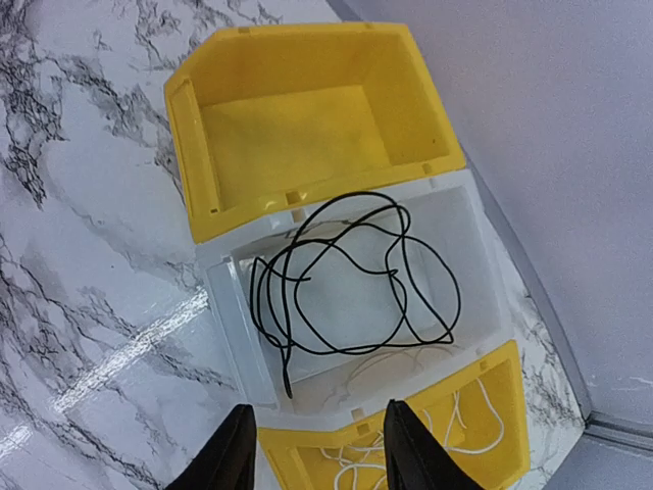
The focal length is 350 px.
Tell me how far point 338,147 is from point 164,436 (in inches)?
10.22

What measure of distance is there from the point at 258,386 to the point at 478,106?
291mm

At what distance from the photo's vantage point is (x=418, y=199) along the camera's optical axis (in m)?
0.209

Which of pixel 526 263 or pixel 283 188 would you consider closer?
pixel 283 188

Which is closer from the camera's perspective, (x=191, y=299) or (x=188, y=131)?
(x=188, y=131)

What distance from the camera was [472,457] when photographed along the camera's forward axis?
22.4cm

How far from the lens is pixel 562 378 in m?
0.322

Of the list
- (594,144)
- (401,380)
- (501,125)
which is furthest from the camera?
(501,125)

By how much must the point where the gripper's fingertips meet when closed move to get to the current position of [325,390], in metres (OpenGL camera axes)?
(0.004, -0.041, -0.114)

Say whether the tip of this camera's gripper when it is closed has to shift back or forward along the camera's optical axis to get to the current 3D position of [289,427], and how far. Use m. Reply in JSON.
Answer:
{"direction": "forward", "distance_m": 0.089}

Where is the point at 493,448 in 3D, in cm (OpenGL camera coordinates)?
(13.2, -15.5, -21.1)

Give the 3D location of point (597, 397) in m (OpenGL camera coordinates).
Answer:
(0.369, -0.205, -0.331)

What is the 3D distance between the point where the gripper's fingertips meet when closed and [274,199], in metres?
0.115

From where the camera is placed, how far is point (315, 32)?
0.663 ft

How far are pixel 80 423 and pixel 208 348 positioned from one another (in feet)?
0.396

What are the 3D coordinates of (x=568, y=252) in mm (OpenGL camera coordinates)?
(245, -10, -284)

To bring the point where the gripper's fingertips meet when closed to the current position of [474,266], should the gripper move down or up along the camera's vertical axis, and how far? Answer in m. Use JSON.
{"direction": "up", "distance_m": 0.036}

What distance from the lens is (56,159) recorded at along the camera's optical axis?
0.217m

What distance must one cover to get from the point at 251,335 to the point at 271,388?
0.035 m

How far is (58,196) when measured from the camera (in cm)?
21.5

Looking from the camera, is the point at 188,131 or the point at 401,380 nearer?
the point at 401,380

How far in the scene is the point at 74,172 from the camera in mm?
221

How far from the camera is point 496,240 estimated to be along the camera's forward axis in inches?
12.38

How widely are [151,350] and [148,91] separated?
0.200m

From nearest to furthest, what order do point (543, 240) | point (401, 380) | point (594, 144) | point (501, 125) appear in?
point (401, 380) < point (594, 144) < point (501, 125) < point (543, 240)

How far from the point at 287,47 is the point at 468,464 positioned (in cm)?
33.6

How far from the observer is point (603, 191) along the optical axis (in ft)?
0.721
